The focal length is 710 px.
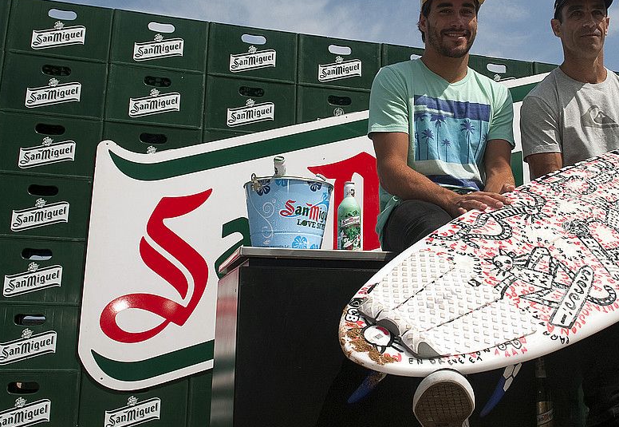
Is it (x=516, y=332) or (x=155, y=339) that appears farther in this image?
(x=155, y=339)

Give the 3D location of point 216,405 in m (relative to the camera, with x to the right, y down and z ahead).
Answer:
(-0.24, 0.50, 1.90)

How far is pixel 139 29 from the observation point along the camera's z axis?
3464 millimetres

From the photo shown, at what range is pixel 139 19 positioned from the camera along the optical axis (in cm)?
346

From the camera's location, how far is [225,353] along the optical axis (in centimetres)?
182

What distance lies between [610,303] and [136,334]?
7.37ft

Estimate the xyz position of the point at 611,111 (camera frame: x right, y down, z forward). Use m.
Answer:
(0.95, -0.32, 2.14)

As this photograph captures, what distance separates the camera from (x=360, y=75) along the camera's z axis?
3725mm

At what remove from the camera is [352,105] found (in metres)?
3.71

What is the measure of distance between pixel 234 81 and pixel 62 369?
1.54 meters

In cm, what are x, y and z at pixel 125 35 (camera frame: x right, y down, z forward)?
(-87, -85, 345)

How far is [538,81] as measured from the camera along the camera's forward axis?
3934mm

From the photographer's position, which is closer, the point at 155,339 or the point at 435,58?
the point at 435,58

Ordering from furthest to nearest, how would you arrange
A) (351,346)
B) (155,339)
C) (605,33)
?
1. (155,339)
2. (605,33)
3. (351,346)

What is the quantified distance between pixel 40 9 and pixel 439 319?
2.69m

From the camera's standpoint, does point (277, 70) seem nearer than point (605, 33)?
No

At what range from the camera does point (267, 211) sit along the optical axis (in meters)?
2.00

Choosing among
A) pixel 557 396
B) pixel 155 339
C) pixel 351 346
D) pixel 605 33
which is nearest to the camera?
pixel 351 346

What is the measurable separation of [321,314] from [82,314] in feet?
6.01

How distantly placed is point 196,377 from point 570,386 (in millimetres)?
1972

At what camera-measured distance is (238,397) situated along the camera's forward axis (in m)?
1.61

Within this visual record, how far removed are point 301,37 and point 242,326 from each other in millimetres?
2343

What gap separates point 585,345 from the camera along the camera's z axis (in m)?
1.76
